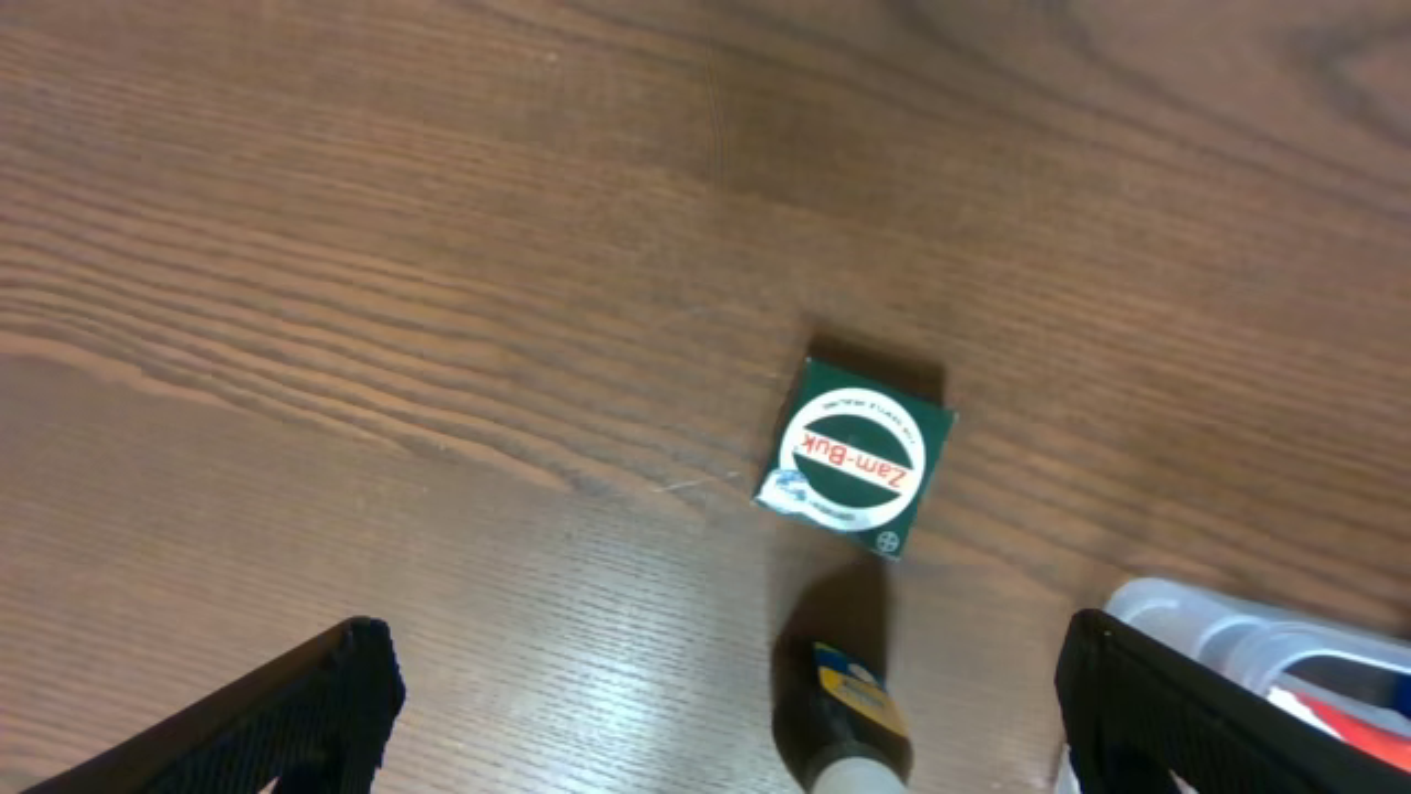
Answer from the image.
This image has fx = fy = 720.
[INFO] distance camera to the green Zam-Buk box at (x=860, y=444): 28.1 cm
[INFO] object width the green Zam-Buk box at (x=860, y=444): 5.9 cm
